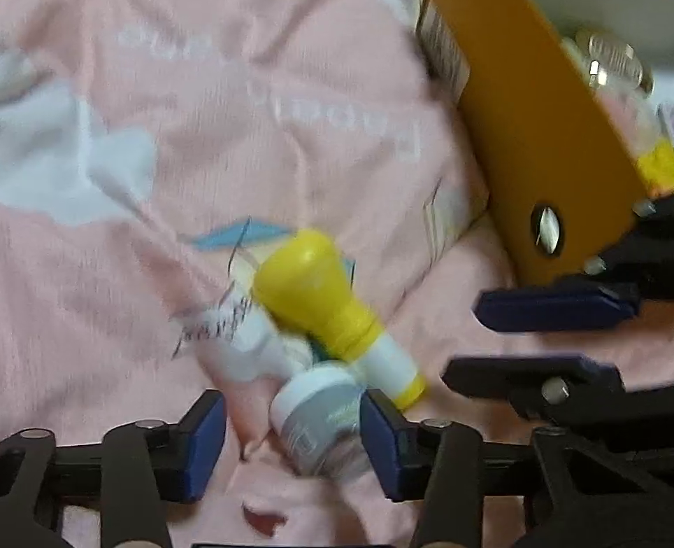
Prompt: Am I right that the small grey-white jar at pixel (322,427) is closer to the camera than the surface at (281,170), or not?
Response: Yep.

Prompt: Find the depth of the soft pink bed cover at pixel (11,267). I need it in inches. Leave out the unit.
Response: 4.9

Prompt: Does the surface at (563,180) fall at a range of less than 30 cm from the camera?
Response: Yep.

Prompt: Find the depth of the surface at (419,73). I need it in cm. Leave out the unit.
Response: 29.8

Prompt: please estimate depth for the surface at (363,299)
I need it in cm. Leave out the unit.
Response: 22.8

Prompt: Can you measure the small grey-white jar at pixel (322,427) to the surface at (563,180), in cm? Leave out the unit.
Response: 15.2

